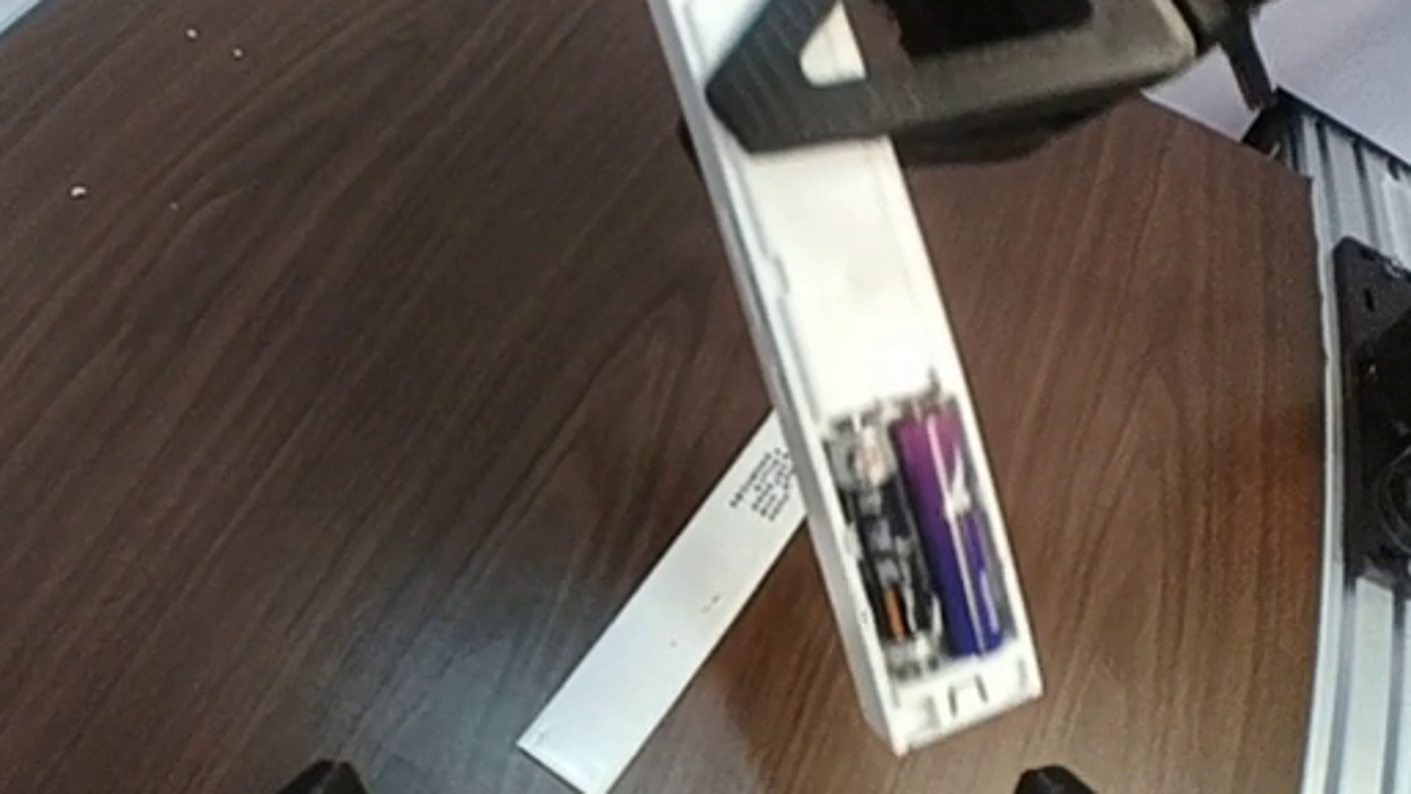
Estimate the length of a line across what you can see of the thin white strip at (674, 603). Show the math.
Physical size ≈ 2.8 cm
Opposite edges: (645, 581), (719, 638)
Size in pixels = sqrt((719 - 645)^2 + (638 - 581)^2) = 93 px
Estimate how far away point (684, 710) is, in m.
0.26
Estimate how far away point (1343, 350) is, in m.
0.36
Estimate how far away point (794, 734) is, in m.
0.25
